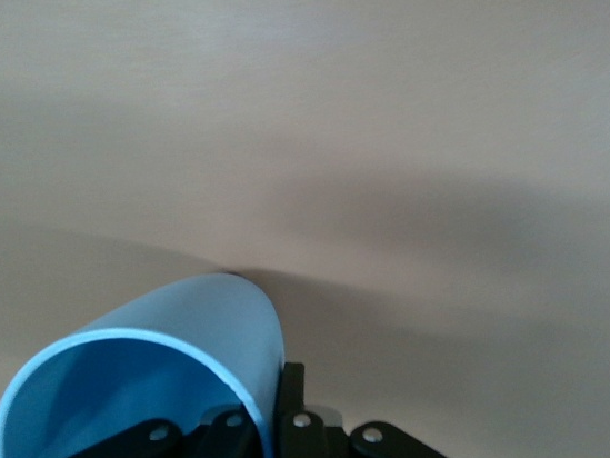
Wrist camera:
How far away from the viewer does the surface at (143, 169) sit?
21.2 cm
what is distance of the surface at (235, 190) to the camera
21.1 cm
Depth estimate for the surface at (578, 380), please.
22.3 cm
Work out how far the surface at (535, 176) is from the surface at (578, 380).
11.4 cm
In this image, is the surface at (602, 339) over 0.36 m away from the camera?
nope
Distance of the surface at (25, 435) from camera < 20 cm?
yep
